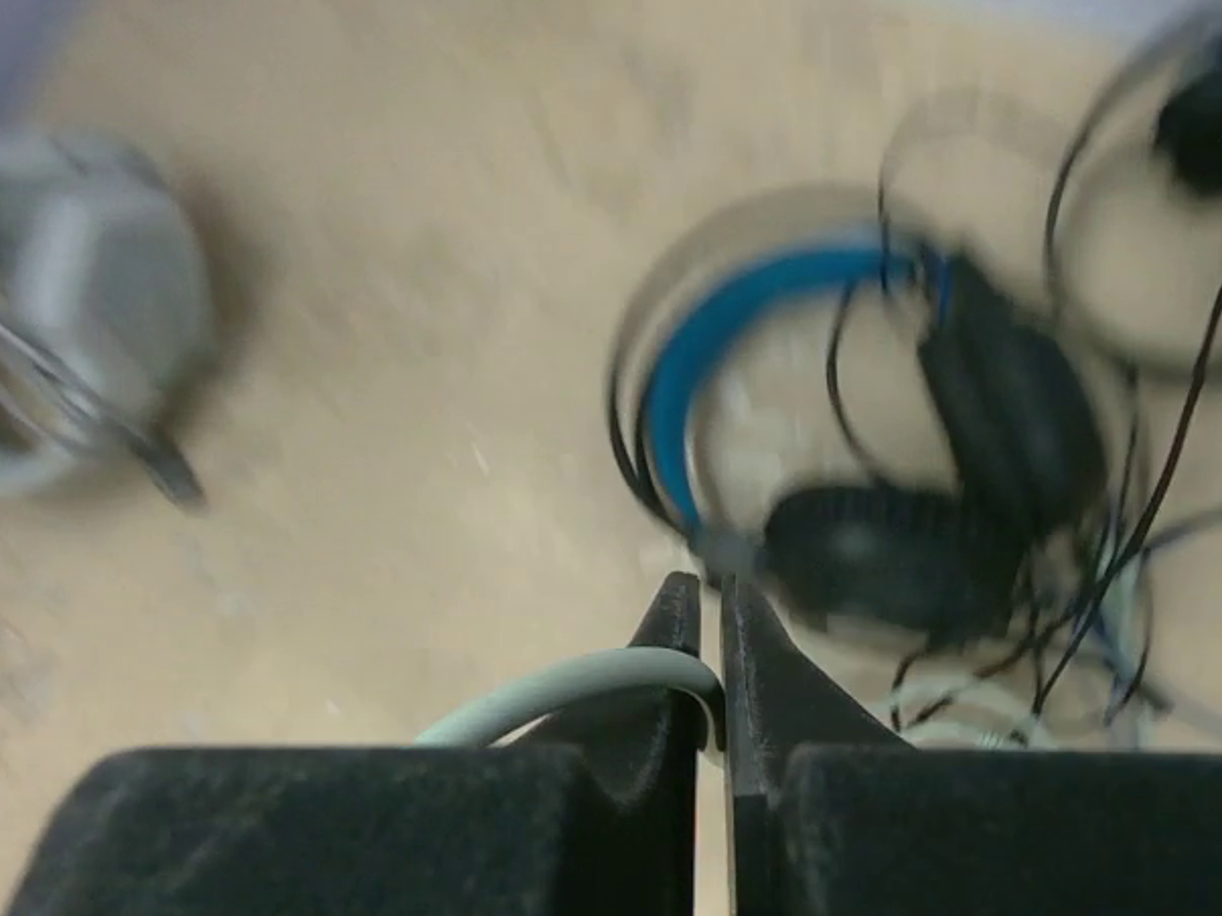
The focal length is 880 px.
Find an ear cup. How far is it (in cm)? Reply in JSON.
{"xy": [1006, 386], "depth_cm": 31.9}
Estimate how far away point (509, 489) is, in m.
0.460
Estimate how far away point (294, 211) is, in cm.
51.9
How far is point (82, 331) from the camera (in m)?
0.432
